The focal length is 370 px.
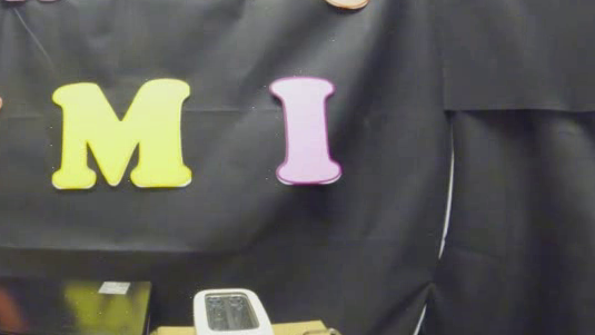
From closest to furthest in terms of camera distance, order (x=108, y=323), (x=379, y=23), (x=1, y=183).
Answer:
(x=108, y=323) < (x=1, y=183) < (x=379, y=23)

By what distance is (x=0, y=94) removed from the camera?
67.4cm

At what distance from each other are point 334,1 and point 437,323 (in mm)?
1088

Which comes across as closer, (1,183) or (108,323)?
(108,323)

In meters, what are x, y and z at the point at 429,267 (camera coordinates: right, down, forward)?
(0.435, 0.323, 1.026)

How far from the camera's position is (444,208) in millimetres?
1027

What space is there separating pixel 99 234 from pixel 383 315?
0.869m

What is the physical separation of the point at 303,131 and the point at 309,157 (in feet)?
0.246

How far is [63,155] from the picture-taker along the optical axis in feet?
2.458

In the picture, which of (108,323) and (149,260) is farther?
(149,260)

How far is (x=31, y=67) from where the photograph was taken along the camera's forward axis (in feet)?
2.346

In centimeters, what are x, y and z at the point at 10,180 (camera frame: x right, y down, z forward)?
(-71.9, 1.8, 69.1)

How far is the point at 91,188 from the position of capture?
76.9 centimetres

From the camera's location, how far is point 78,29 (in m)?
0.751

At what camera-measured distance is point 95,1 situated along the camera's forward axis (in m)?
0.762

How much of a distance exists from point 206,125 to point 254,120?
0.393ft

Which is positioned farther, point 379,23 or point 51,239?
point 379,23

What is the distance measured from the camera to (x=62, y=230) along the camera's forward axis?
0.741 metres

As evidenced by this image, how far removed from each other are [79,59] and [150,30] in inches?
8.09

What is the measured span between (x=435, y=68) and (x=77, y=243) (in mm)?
1183

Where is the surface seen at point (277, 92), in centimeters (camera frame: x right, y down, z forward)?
(-4.2, -21.5, 89.9)

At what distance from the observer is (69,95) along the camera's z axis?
0.756 metres

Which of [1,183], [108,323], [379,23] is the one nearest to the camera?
[108,323]
